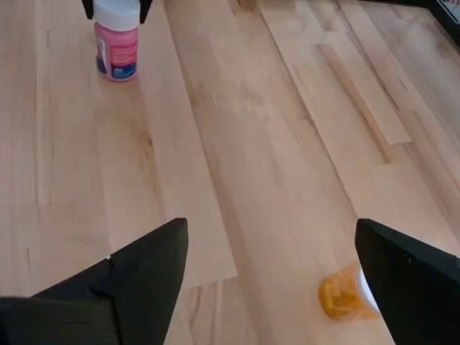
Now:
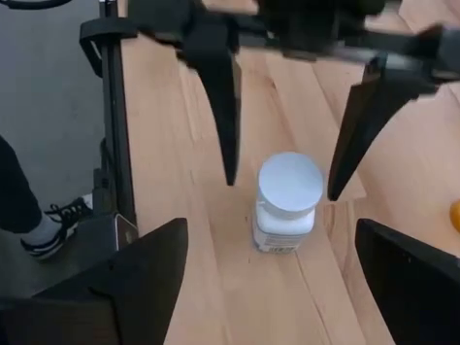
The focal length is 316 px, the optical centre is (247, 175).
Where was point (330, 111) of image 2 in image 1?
[210, 177]
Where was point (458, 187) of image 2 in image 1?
[329, 262]
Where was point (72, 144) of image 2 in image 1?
out of view
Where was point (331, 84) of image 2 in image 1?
[217, 147]
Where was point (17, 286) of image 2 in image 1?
out of view
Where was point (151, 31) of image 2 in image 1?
moved
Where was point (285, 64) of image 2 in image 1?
[167, 119]
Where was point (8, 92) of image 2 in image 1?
out of view
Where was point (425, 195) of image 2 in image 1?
[297, 272]
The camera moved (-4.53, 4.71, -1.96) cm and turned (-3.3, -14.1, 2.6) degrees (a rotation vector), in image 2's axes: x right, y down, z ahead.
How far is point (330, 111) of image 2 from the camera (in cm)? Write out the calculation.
Same point in image 1: (210, 177)
Lens distortion: small
With the camera's turn undone = (210, 177) rotated by (3.3, 14.1, -2.6) degrees = (288, 159)
Parallax in y = 159 − 111 = 48 px
Pixels from centre = 159 − 175 = -16 px
Depth = (focal length × move down − pixels from centre × move ahead) / parallax = (316 × 4.71 − (-16) × (-1.96)) / 48 = (1488.36 − 31.36) / 48 = 1457 / 48 = 30.4 cm
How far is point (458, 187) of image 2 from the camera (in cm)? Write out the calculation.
Same point in image 1: (329, 262)
Lens distortion: small
With the camera's turn undone = (329, 262) rotated by (3.3, 14.1, -2.6) degrees = (422, 245)
Parallax in y = 245 − 187 = 58 px
Pixels from centre = 245 − 175 = 70 px
Depth = (focal length × move down − pixels from centre × move ahead) / parallax = (316 × 4.71 − 70 × (-1.96)) / 58 = (1488.36 − (-137.2)) / 58 = 1625.56 / 58 = 28.0 cm
